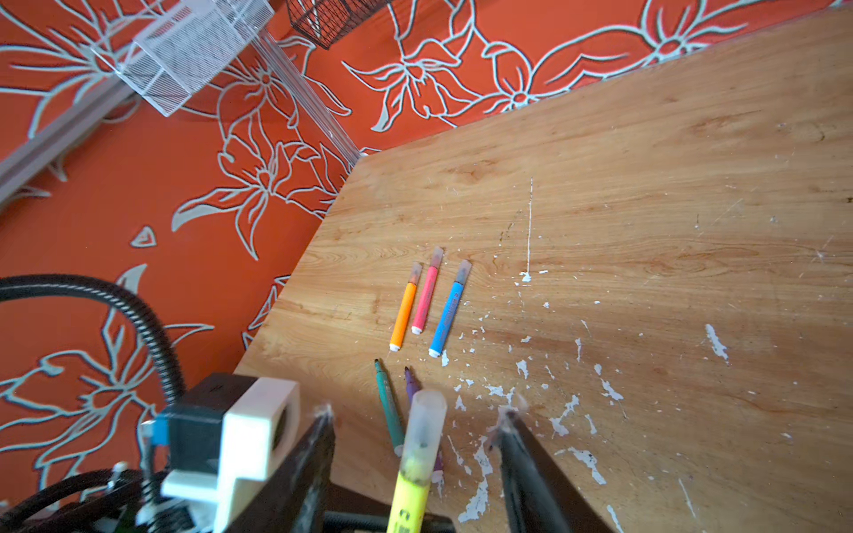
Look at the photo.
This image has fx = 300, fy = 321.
Q: If the items were listed from top to bottom as they appear in the image, would the orange pen seen at x=403, y=319 come after the green pen seen at x=388, y=406? Answer in JSON.
A: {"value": "no"}
Q: Suppose one were moved onto the camera's line of sight to the other, both keeping their distances. Which of the green pen seen at x=388, y=406 or the cap seen at x=424, y=424 would do the blocking? Answer in JSON.
A: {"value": "the cap"}
